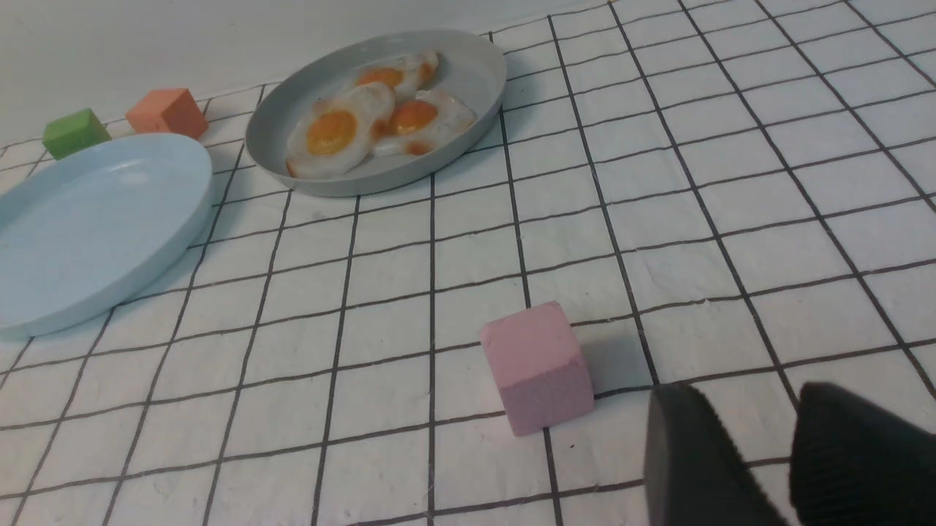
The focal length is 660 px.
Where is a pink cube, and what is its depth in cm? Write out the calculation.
Location: (537, 370)
Edge pixels: (519, 312), (559, 423)
Span in the image = √((559 - 519)² + (423 - 312)²) = 118 px
Physical span ≈ 4.8 cm
Distance from the camera = focal length × physical span / span in the image = 660 × 4.8 / 118 = 26.8 cm
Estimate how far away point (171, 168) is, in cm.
48.6
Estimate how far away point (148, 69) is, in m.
0.558
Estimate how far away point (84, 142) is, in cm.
50.6
